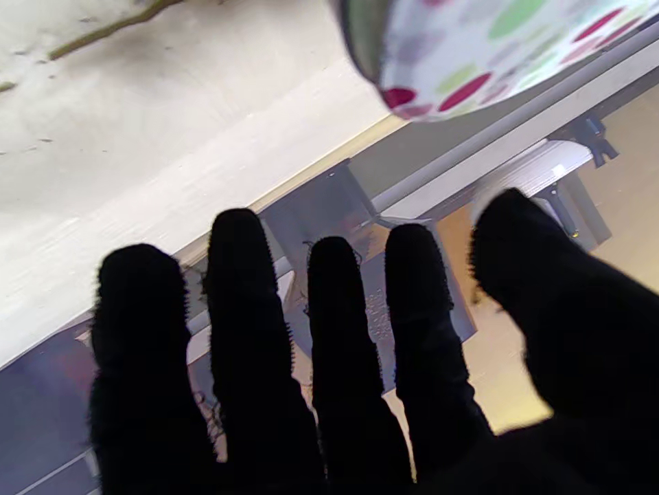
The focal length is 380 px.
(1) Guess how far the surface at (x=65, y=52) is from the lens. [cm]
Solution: 11.2 cm
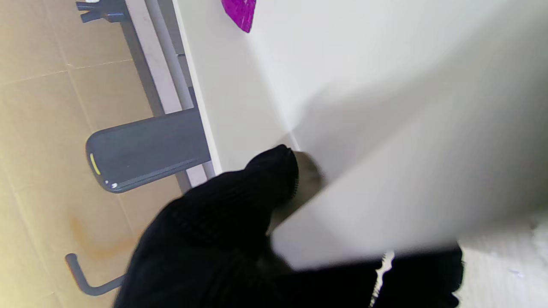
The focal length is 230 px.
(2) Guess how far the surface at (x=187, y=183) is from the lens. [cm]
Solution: 34.8 cm
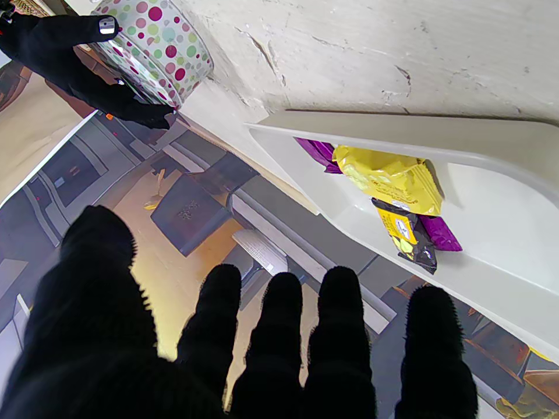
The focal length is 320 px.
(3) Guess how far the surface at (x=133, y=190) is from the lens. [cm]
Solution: 81.2 cm
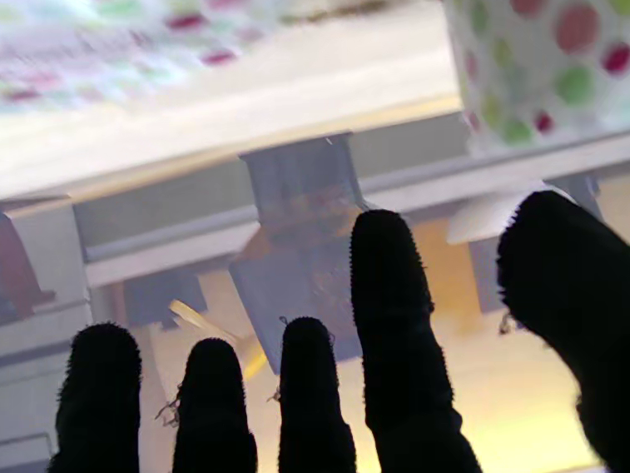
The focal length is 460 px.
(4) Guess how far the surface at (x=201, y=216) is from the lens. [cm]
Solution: 51.2 cm
